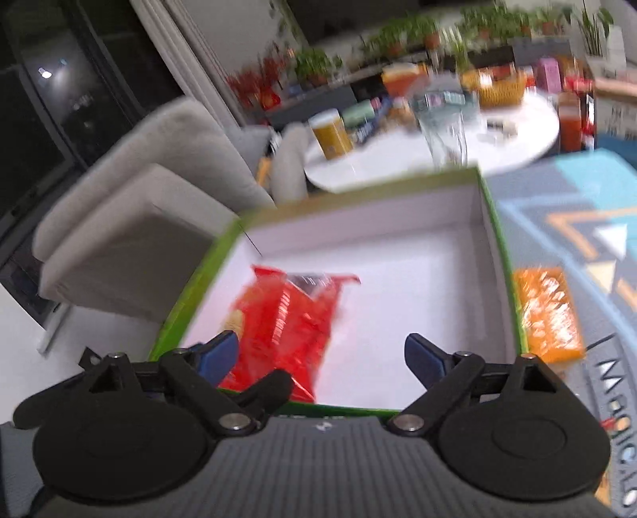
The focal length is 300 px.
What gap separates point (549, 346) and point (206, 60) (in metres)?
2.389

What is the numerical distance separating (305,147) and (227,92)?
1.518m

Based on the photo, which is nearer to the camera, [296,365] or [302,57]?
[296,365]

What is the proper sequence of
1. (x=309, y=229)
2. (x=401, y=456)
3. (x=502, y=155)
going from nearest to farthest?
(x=401, y=456) → (x=309, y=229) → (x=502, y=155)

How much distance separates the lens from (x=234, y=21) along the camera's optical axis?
61.87 inches

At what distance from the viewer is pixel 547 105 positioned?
54.1 cm

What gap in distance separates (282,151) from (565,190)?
67.1 cm

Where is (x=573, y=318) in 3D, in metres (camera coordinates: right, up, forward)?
(0.155, -0.033, 0.131)

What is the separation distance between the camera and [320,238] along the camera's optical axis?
1.064 ft

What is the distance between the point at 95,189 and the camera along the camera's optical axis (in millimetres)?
393

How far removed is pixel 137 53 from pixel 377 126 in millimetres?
1785

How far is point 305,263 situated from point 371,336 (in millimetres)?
130

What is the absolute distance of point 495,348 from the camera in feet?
0.578

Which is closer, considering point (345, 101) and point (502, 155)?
point (502, 155)

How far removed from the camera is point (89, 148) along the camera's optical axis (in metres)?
1.024

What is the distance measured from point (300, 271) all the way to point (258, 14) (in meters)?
2.241

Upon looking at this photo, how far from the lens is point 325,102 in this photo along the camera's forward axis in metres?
1.896

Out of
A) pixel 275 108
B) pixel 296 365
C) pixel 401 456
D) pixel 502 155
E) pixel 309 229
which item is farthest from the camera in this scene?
pixel 275 108

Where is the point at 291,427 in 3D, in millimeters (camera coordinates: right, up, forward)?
(-6, -33, 54)

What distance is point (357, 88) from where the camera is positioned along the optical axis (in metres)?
1.821

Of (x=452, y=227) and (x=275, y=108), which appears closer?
(x=452, y=227)

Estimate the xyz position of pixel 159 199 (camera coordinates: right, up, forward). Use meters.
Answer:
(-0.209, 0.085, 0.334)

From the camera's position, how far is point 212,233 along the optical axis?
42.8cm
